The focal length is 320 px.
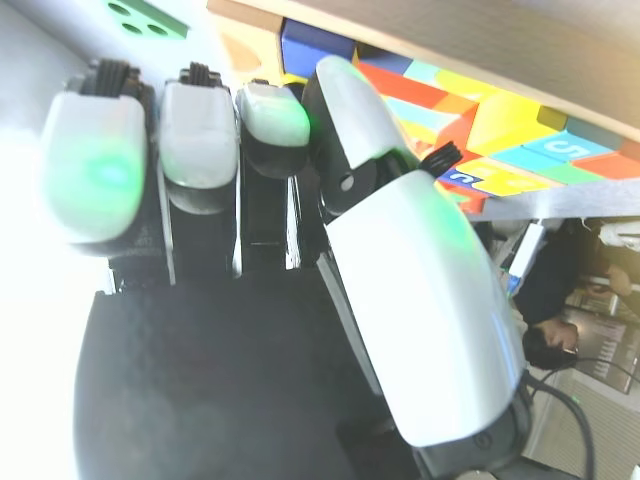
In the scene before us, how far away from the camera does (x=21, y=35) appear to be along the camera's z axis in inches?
9.54

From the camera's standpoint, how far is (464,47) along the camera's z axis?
122 millimetres

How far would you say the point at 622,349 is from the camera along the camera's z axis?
151.4 centimetres

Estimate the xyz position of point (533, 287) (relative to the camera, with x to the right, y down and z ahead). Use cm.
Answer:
(97.1, 17.2, 143.5)

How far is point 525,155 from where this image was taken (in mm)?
177

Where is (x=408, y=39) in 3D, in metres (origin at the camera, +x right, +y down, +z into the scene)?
(0.033, -0.082, 0.120)

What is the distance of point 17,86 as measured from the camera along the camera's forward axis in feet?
0.818

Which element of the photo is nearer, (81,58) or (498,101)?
(498,101)

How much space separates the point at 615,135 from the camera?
14.1cm

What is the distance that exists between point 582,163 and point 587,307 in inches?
85.46

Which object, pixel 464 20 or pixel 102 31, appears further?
pixel 102 31

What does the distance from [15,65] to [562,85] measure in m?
0.381

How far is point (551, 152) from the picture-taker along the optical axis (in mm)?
164

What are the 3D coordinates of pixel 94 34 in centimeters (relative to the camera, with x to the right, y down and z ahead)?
(-18.8, -17.7, 24.7)

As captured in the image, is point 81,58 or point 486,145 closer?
point 486,145

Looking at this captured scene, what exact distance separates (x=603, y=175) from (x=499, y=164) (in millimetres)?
56

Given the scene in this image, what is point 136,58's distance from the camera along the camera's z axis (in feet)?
0.898

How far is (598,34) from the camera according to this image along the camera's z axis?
0.124 m

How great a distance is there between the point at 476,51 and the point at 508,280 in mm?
486

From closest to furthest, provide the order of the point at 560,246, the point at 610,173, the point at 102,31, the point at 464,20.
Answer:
the point at 464,20, the point at 610,173, the point at 102,31, the point at 560,246

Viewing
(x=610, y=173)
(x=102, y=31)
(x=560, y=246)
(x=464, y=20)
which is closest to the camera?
(x=464, y=20)

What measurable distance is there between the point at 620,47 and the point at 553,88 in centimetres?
3.6

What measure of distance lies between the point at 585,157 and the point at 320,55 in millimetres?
144
